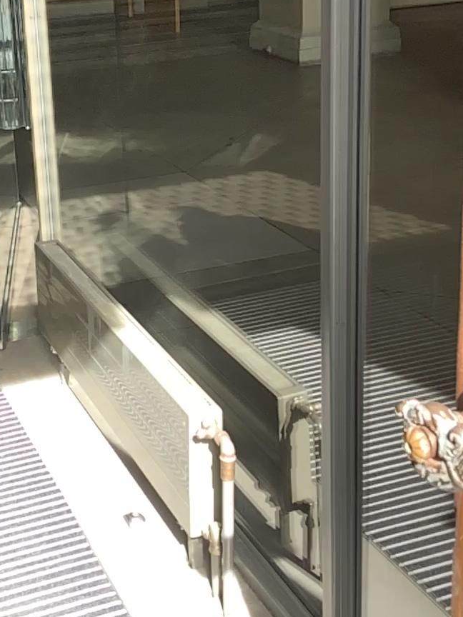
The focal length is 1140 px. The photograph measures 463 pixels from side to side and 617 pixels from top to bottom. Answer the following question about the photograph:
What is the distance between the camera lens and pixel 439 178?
4992 millimetres

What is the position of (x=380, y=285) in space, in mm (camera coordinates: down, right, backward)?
(-83, 513, -3992)

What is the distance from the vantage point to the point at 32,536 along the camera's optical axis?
2.61 m

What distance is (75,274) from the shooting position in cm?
298

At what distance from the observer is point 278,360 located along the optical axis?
3.39m

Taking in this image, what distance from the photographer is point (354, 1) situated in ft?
5.64

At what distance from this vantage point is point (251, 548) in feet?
8.16

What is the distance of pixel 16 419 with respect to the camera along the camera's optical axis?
3152 mm

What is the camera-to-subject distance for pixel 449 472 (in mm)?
1026

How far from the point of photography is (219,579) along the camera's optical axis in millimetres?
2427
